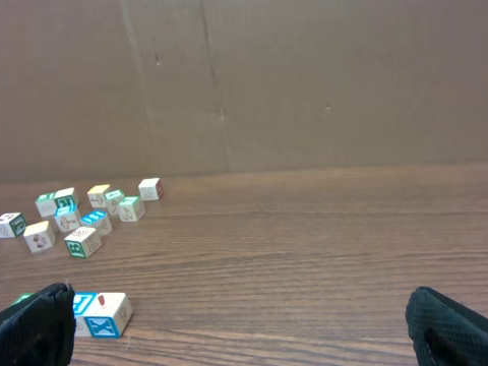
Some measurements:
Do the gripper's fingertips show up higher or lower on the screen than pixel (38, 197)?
Lower
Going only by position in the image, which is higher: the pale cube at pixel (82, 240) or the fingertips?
The pale cube at pixel (82, 240)
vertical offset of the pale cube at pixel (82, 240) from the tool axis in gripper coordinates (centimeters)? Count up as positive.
-18.3
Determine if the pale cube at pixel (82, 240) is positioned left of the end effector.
Yep
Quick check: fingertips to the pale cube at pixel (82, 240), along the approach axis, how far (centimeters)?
29.4
